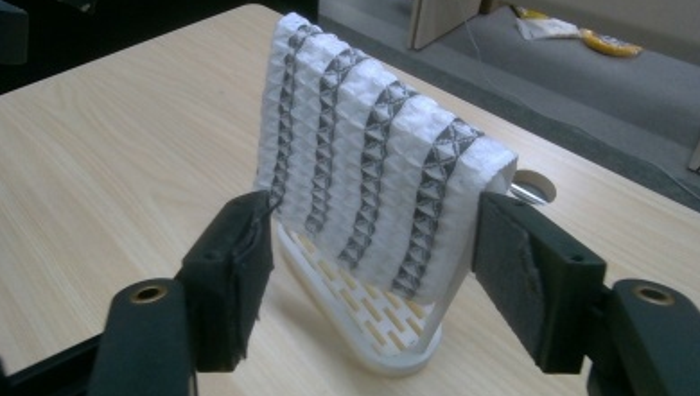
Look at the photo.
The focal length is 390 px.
Prompt: Of pixel (x=142, y=255) and pixel (x=442, y=174), is the latter farther from the camera? (Y/N)
Response: N.

Prompt: Which sits further from the lens, pixel (x=593, y=142) or pixel (x=462, y=106)?
Response: pixel (x=593, y=142)

Prompt: Which is the far one, pixel (x=167, y=158) or pixel (x=49, y=251)?
Response: pixel (x=167, y=158)

